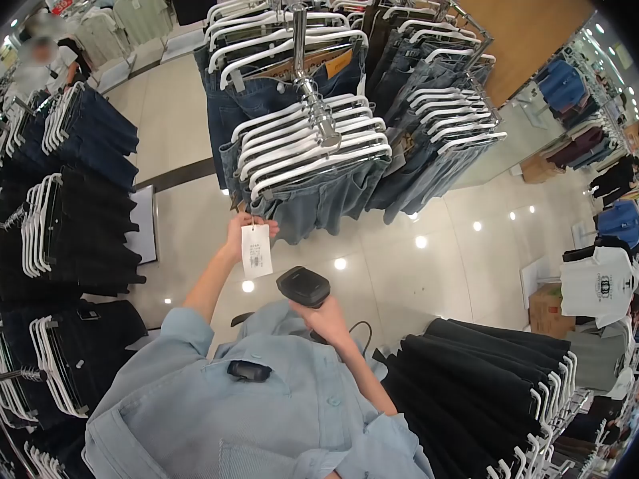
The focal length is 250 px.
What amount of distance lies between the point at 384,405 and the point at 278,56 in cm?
83.8

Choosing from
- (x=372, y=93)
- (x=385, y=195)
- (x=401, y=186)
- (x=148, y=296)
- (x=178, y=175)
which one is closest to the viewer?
(x=372, y=93)

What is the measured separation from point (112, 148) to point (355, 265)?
1646mm

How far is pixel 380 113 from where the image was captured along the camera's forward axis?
0.740m

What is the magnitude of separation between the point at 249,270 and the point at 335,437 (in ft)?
1.471

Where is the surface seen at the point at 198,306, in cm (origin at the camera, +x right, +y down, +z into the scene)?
(-23.3, 12.8, 42.1)

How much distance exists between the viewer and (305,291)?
425 mm

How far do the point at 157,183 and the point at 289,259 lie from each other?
1.220 m

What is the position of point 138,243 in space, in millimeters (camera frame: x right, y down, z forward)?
(-1296, 13, 1427)

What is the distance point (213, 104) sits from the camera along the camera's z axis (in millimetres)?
521

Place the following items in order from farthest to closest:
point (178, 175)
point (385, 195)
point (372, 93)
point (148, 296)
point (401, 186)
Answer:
point (178, 175) → point (148, 296) → point (385, 195) → point (401, 186) → point (372, 93)

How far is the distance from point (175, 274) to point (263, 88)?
54.52 inches

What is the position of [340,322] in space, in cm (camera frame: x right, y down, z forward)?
(4.0, 15.2, 43.2)

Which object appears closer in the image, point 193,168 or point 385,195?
point 385,195

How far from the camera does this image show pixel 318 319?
1.393 feet

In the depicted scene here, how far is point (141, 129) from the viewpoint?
1.549m

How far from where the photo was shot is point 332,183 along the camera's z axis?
63.6 centimetres

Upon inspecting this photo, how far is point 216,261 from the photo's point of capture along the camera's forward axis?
0.486 meters

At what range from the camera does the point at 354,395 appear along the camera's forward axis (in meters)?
0.301

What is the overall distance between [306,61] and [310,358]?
0.631 metres

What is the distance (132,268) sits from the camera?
1.012 meters

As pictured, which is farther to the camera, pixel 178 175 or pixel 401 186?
pixel 178 175

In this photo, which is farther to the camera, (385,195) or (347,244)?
(347,244)
